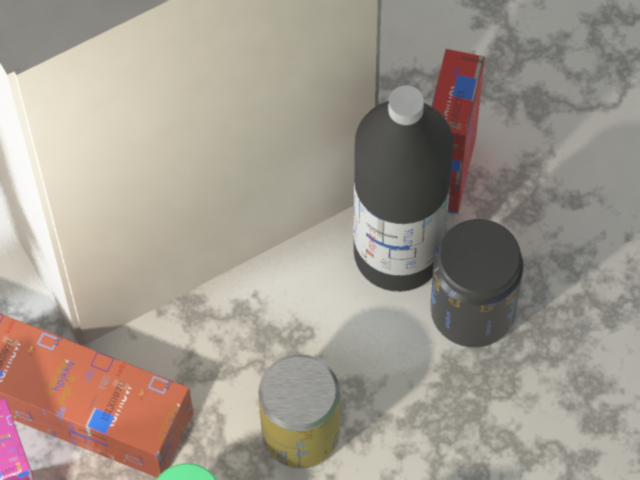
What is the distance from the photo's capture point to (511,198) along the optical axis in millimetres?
2375

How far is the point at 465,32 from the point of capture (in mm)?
2453

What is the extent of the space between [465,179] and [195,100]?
0.438 m

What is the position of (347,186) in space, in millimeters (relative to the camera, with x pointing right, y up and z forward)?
(27, 52, 2326)

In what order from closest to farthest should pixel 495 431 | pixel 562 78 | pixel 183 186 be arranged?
pixel 183 186 → pixel 495 431 → pixel 562 78

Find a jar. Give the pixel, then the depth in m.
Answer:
[476, 283], 2.197 m

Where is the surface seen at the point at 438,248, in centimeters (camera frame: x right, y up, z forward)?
(11.0, -0.8, 223.3)

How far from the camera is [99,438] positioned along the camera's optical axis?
2219mm

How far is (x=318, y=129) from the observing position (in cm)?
218.3

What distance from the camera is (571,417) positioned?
2.278 m

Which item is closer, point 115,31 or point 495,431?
point 115,31

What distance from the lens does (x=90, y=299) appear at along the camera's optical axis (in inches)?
87.87

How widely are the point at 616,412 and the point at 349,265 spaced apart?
0.968 feet

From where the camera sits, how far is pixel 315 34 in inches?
79.69

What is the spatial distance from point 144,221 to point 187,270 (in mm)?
150

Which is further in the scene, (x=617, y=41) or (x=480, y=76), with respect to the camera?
(x=617, y=41)

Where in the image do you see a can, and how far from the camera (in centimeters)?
(299, 411), 216.6 centimeters

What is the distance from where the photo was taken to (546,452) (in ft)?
7.428

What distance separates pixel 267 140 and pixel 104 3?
13.16 inches
